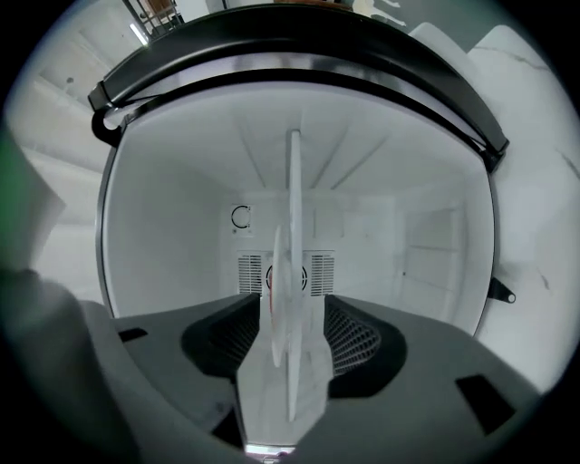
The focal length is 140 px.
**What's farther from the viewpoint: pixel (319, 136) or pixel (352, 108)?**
pixel (319, 136)

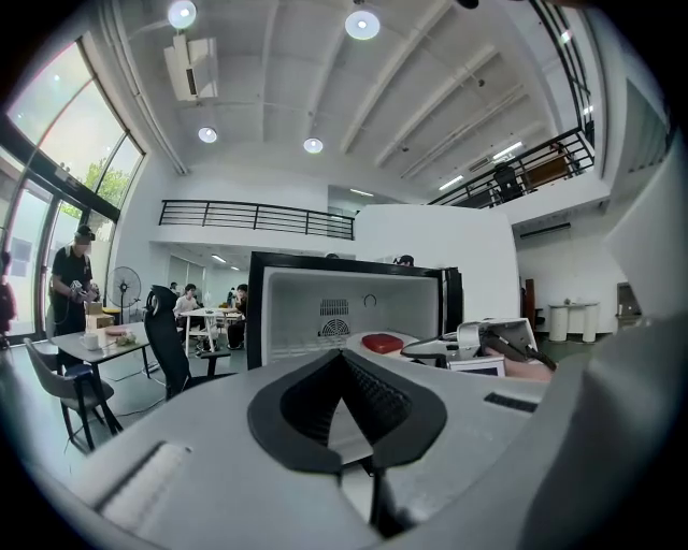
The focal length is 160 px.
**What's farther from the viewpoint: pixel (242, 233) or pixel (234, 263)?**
pixel (234, 263)

